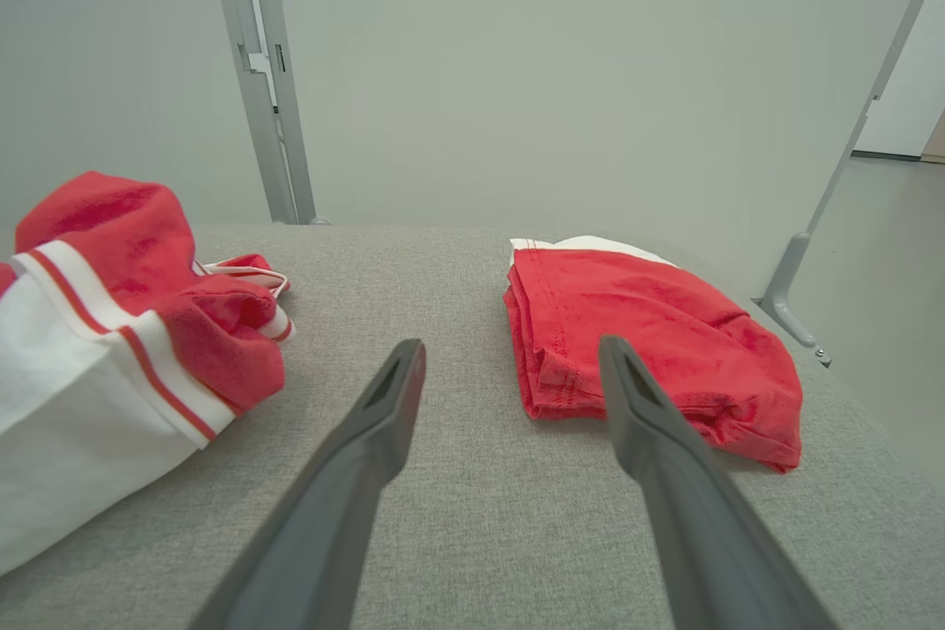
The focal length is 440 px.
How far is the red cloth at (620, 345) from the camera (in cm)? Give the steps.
True span ≈ 15.9 cm
Opposite edges: (509, 321), (799, 384)
Apparent span = √((799 - 509)² + (384 - 321)²) = 297 px
Distance = focal length × true span / apparent span = 440 × 15.9 / 297 = 23.6 cm
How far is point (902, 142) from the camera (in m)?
3.571
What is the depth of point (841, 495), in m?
0.219
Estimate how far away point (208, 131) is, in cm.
65.8
